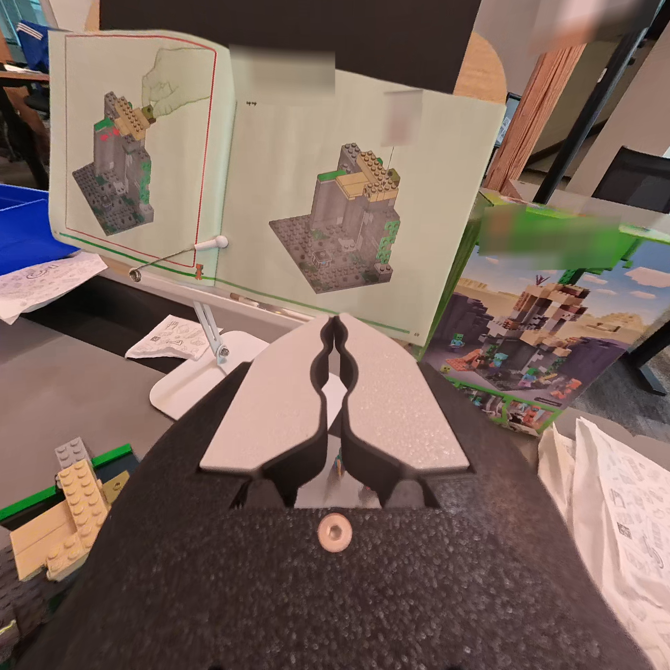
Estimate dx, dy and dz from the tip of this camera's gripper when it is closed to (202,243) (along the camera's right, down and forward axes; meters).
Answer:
(-0.113, -0.069, 0.096)

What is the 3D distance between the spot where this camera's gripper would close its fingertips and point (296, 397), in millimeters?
69

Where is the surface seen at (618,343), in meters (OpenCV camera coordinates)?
(0.299, 0.009, 0.297)

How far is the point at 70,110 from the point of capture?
249mm

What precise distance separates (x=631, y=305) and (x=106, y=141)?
50.4cm

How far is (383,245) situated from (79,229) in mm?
294

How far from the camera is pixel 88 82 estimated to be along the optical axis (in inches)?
9.32

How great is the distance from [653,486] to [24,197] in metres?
1.08

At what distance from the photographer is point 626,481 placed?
34.0 centimetres

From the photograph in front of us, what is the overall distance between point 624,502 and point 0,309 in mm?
746

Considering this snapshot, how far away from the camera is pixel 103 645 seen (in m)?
0.04

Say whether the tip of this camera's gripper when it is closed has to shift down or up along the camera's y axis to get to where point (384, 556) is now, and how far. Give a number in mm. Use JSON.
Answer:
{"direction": "down", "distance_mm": 45}

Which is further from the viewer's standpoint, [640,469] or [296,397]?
[640,469]

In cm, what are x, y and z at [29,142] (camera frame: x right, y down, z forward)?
(-270.5, -170.5, 248.6)

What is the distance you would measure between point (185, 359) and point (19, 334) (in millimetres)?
237

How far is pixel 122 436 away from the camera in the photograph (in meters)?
0.32

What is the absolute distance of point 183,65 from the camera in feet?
0.68

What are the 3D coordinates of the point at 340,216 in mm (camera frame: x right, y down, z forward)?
(4, -93, 222)

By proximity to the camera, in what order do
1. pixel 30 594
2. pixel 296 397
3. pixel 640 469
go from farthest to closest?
pixel 640 469 > pixel 30 594 > pixel 296 397

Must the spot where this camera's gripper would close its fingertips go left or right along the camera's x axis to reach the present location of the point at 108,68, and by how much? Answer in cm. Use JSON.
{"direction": "left", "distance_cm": 18.3}

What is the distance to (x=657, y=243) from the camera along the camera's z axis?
24.2cm

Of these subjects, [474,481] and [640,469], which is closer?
[474,481]

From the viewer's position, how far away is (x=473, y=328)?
329 mm

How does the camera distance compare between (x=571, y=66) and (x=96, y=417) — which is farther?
(x=571, y=66)

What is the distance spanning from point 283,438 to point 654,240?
0.35 meters

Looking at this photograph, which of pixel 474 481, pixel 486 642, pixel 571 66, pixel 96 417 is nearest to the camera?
pixel 486 642

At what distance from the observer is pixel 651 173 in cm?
175.5
